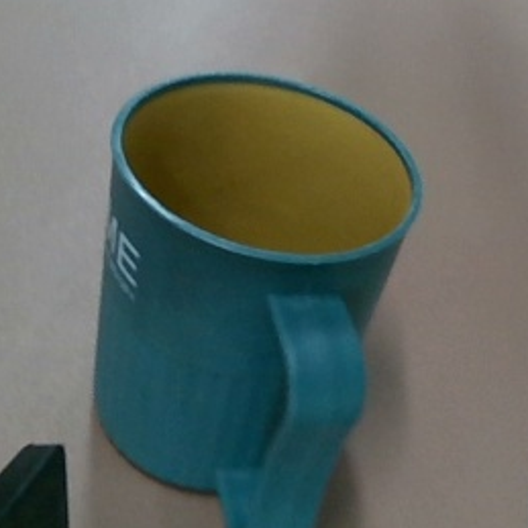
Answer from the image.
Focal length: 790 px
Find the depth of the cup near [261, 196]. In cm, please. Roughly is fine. 25 centimetres.
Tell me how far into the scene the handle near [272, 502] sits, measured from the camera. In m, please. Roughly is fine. 0.19 metres.
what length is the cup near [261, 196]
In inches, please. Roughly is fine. 5 inches.
